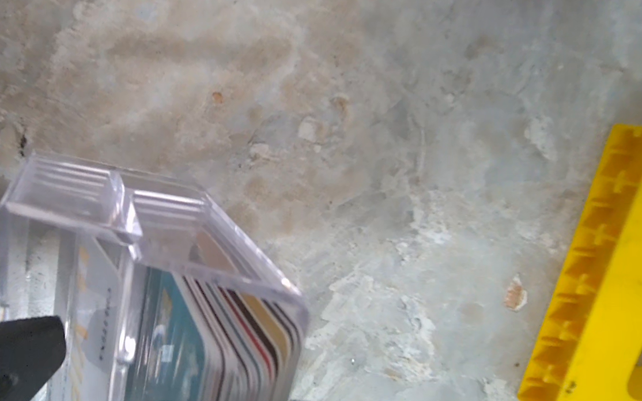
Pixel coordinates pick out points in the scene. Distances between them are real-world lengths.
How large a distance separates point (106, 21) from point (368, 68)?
82 mm

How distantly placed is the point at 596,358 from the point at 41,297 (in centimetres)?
18.8

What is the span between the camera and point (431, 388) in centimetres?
16.3

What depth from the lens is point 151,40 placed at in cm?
11.1

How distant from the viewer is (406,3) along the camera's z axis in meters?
0.127

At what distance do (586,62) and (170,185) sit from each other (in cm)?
13.3

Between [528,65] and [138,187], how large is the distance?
4.95 inches

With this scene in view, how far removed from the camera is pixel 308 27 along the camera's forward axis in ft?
0.400

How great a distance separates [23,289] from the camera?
115 mm

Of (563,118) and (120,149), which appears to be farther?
(563,118)

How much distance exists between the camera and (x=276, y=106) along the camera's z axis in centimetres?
12.5

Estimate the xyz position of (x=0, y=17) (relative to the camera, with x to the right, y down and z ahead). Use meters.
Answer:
(-0.097, -0.053, 0.098)

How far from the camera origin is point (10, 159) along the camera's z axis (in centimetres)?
10.7

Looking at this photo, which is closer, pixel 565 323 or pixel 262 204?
pixel 262 204

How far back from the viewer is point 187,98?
0.384 feet

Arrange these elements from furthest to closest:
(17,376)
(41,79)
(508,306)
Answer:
1. (508,306)
2. (41,79)
3. (17,376)

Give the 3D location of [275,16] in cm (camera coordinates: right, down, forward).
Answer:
(-1.5, -5.2, 11.9)
